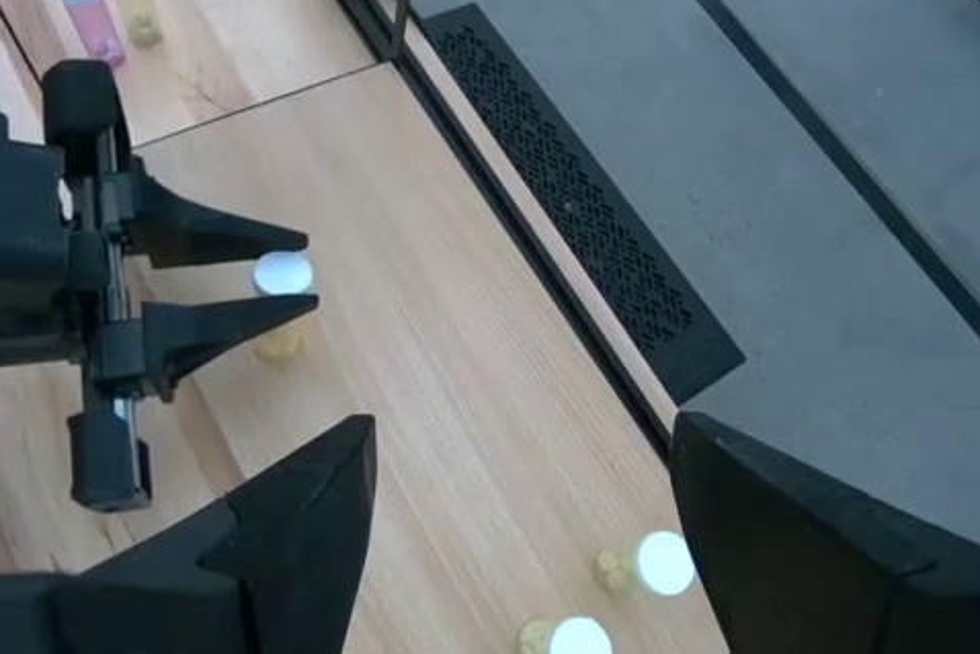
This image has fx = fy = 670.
Q: If a robot asked for the leftmost of the small white-capped yellowish medicine bottle seen at x=281, y=273 and the pink-pill bottle seen at x=85, y=5 picked the small white-capped yellowish medicine bottle seen at x=281, y=273, did it make a mistake?
A: Yes.
Q: Between the claim that the small white-capped yellowish medicine bottle seen at x=281, y=273 is further left than the pink-pill bottle seen at x=85, y=5 and the claim that the pink-pill bottle seen at x=85, y=5 is further left than the small white-capped yellowish medicine bottle seen at x=281, y=273, which is mistaken, the second claim or the first claim?
A: The first claim.
